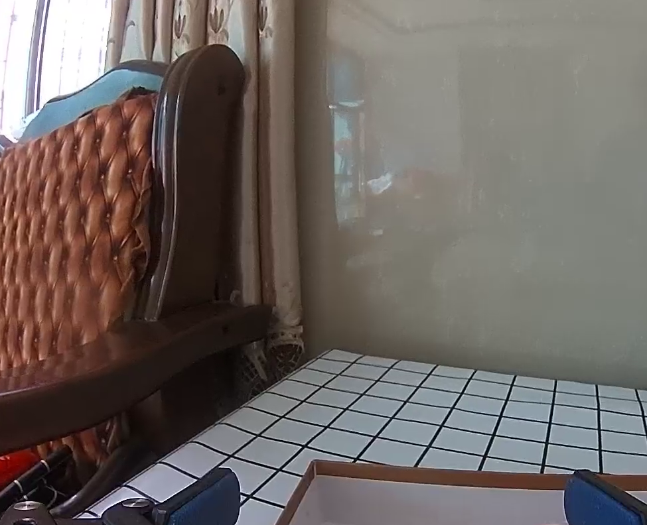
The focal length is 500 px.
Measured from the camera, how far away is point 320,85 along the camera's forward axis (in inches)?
25.64

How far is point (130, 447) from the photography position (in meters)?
0.506

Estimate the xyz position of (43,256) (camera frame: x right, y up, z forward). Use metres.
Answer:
(-0.405, 0.027, 0.636)

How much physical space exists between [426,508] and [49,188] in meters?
0.671

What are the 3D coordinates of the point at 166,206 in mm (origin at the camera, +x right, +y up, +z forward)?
(-184, 70, 559)

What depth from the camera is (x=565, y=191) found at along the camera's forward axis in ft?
1.699

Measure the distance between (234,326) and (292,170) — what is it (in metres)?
0.222

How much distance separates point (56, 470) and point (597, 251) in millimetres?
698

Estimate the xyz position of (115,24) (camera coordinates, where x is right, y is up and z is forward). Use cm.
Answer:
(-35.7, 40.9, 71.1)

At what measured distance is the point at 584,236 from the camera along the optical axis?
511mm

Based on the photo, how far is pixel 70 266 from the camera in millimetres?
594

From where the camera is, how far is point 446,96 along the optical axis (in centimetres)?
57.5

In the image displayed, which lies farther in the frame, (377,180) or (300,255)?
(300,255)

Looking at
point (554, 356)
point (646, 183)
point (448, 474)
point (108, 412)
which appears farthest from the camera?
point (554, 356)

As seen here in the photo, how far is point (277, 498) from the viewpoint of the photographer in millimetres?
317

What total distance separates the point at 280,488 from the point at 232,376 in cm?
30.3

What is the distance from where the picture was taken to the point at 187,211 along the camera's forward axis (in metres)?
0.570

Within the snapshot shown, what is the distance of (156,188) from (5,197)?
42.2 centimetres

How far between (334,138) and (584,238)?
1.117 ft

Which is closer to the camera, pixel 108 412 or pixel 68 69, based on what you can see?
pixel 108 412

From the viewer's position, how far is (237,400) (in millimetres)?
622

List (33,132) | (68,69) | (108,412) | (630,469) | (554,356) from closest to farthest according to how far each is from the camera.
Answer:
(630,469), (108,412), (554,356), (33,132), (68,69)

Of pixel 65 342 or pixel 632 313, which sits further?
pixel 65 342
